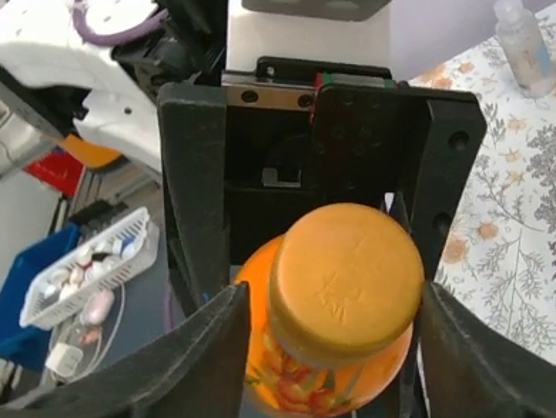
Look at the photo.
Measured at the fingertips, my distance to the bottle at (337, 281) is 12 mm.
